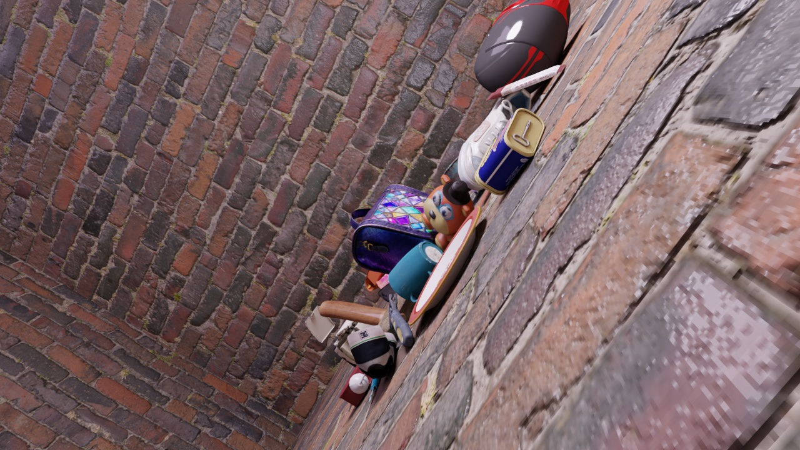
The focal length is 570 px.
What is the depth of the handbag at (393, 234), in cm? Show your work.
Opposite edges: (389, 185), (389, 273)
Physical span ≈ 20.0 cm
Span in pixels = 273 - 185 = 88 px
Depth = focal length * physical span / span in pixels = 570 * 20.0 / 88 = 129.5 cm
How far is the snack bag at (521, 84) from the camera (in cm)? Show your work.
Opposite edges: (486, 98), (564, 67)
Physical span ≈ 16.5 cm
Span in pixels = sqrt((564 - 486)^2 + (98 - 67)^2) = 84 px
Depth = focal length * physical span / span in pixels = 570 * 16.5 / 84 = 112.0 cm
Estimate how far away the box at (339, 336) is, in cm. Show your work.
Opposite edges: (317, 307), (355, 365)
Physical span ≈ 17.9 cm
Span in pixels = sqrt((355 - 317)^2 + (365 - 307)^2) = 69 px
Depth = focal length * physical span / span in pixels = 570 * 17.9 / 69 = 147.9 cm
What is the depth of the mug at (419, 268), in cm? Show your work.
Opposite edges: (429, 241), (398, 295)
Physical span ≈ 12.2 cm
Span in pixels = sqrt((429 - 398)^2 + (295 - 241)^2) = 62 px
Depth = focal length * physical span / span in pixels = 570 * 12.2 / 62 = 112.2 cm
